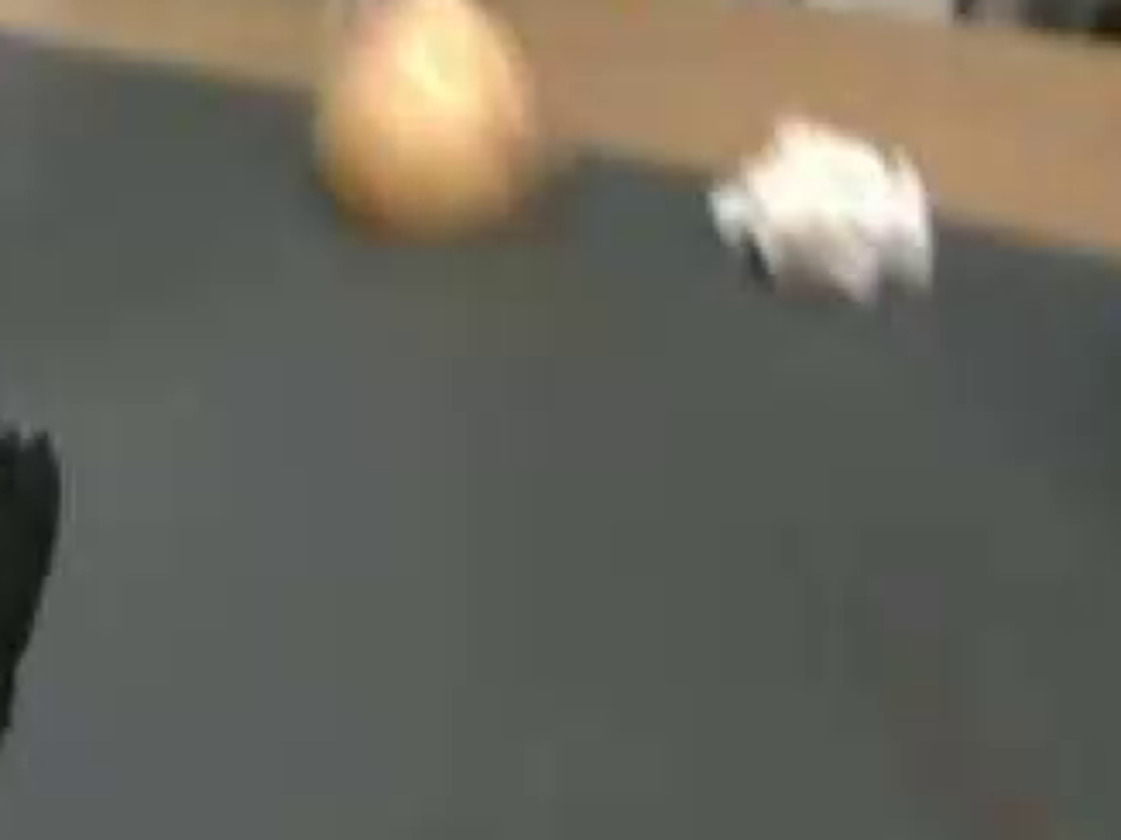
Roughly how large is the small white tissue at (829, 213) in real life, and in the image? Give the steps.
Physical size ~ 6.9 cm
Opposite edges: (726, 179), (931, 247)
Size in the image = sqrt((931 - 726)**2 + (247 - 179)**2) = 216 px
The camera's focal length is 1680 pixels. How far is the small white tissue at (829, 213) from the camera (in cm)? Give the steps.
Depth = focal length * physical size / size in the image = 1680 * 6.9 / 216 = 53.7 cm
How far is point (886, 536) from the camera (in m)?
0.41
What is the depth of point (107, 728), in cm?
33.8
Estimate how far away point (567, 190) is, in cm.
59.2
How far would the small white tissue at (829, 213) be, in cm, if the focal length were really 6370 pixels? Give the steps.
Depth = focal length * physical size / size in the image = 6370 * 6.9 / 216 = 203.5 cm
